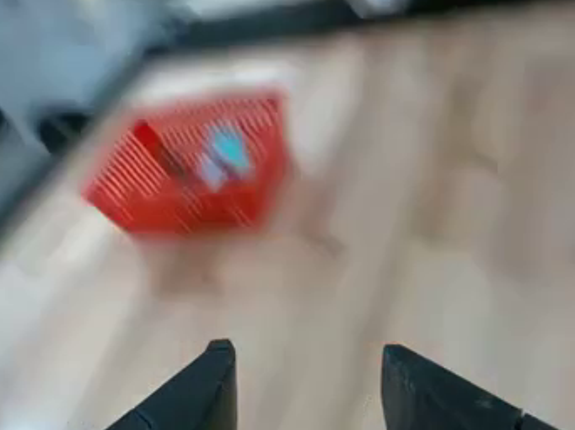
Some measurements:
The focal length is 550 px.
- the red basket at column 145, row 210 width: 15.4 cm
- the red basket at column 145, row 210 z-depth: 41.1 cm
